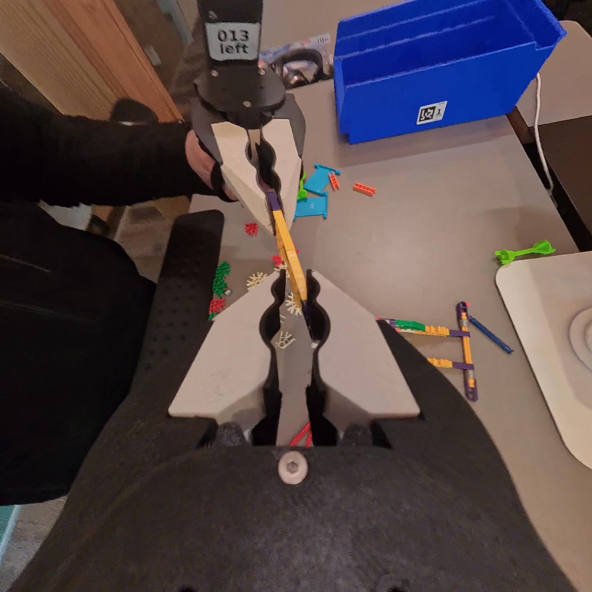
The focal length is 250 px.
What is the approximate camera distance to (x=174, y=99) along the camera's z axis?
8.851ft

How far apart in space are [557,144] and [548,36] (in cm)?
14.0

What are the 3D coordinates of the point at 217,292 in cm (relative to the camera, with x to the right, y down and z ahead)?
(-12.7, -0.6, 40.0)

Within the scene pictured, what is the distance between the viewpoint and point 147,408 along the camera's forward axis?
0.064 meters

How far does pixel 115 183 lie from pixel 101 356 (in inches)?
9.13

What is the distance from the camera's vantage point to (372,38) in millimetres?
474

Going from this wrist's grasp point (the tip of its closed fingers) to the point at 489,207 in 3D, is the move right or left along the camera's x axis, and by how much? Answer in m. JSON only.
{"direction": "right", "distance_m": 0.278}

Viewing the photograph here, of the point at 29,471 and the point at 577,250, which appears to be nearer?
the point at 29,471

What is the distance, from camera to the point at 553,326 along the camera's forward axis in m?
0.279

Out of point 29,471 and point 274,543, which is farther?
point 29,471

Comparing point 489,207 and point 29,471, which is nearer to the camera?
point 29,471

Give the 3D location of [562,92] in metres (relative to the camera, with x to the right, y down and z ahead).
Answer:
(0.441, -0.336, 0.411)

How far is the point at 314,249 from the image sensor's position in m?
0.396

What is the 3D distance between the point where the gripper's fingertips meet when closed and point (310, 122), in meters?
0.513

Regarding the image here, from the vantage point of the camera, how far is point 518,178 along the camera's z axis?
1.200ft

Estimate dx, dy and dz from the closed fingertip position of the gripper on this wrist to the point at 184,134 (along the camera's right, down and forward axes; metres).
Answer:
(-0.132, -0.175, 0.140)

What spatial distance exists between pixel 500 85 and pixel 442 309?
14.13 inches

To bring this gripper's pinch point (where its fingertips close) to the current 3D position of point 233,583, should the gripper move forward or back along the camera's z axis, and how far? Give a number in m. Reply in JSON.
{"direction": "back", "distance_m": 0.116}

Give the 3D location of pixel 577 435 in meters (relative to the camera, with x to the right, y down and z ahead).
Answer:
(0.270, 0.134, 0.238)

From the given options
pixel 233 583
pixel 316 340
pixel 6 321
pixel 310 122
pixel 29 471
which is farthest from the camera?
pixel 310 122

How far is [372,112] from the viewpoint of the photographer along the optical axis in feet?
1.348

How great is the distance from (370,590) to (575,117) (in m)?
0.638

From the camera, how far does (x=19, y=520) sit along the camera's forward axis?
4.213 ft

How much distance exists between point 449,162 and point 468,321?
27.5 cm

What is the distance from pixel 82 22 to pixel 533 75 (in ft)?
2.463

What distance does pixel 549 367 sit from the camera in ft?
0.869

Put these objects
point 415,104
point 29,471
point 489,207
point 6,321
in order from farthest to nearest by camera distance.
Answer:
point 415,104 > point 489,207 > point 29,471 > point 6,321
